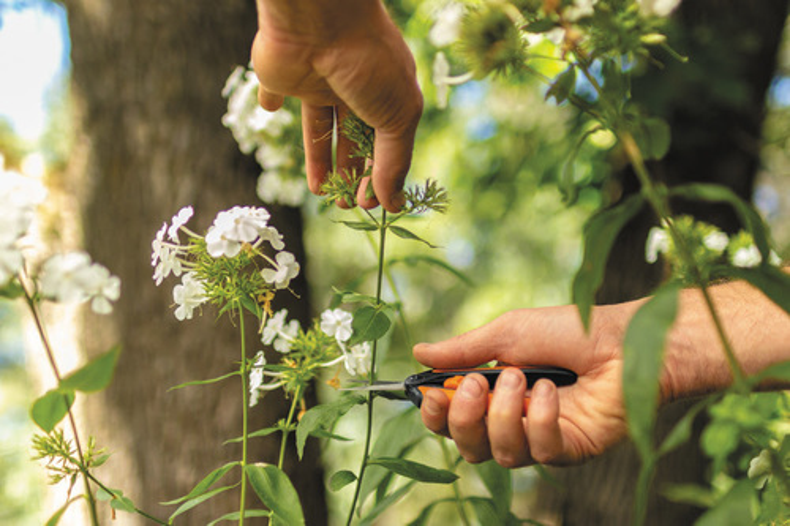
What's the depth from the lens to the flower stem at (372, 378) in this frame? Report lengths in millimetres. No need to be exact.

Roughly 617mm from the viewpoint.

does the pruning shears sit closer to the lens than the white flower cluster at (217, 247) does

nope

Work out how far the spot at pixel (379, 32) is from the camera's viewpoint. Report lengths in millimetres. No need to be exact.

About 560mm.

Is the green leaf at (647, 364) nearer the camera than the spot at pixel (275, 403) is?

yep

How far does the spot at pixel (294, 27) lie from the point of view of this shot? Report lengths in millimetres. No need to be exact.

That's 552mm.

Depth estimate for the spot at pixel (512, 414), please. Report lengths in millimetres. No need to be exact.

Maybe 603mm.

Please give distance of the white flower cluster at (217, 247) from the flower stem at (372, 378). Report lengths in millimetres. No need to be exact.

About 154mm, straight-line.

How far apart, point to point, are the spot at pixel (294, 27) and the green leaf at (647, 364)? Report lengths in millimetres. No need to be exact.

314mm

